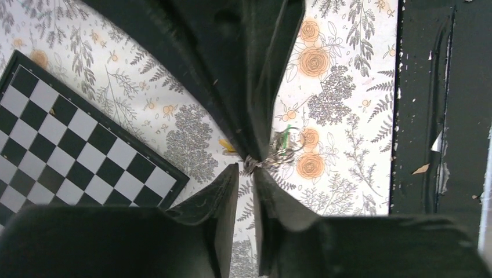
lateral correction for the black-and-white checkerboard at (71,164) (inches; positive means right): -10.6
the black-and-white checkerboard camera depth (inches): 14.9
